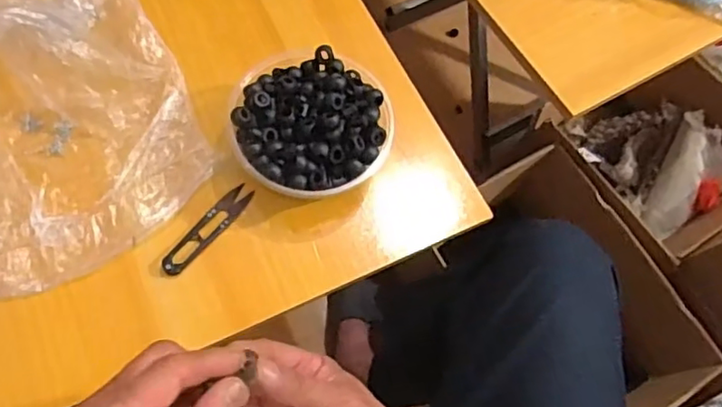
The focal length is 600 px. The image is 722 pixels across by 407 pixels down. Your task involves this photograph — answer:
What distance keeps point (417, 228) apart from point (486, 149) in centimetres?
60.1

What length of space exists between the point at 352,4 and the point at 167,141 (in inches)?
9.73

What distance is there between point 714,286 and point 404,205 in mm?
514

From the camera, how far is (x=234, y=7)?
2.032 ft

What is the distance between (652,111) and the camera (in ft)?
3.425

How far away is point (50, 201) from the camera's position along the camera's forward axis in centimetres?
51.4

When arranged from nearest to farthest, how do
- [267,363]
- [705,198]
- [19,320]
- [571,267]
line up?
[267,363]
[19,320]
[571,267]
[705,198]

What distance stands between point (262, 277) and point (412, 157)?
0.183 m

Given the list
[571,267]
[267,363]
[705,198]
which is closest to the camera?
[267,363]

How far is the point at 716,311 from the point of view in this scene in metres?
0.849

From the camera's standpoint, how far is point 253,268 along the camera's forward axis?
517 millimetres

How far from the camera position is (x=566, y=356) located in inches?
20.38

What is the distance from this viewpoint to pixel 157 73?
55.6cm

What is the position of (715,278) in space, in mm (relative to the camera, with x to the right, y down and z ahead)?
(455, 95, 830)

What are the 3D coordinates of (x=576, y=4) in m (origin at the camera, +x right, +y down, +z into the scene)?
(0.240, -0.224, 0.687)

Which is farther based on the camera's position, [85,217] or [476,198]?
[476,198]

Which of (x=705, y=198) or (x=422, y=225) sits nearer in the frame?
(x=422, y=225)

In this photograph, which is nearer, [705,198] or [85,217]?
[85,217]

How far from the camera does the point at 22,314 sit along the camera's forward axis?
0.484m

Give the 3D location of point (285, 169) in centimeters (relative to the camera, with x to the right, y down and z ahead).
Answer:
(-6.4, -2.9, 49.6)

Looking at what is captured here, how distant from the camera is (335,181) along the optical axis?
0.507m

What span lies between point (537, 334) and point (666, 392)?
1.519 ft

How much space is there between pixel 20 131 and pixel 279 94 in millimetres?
247
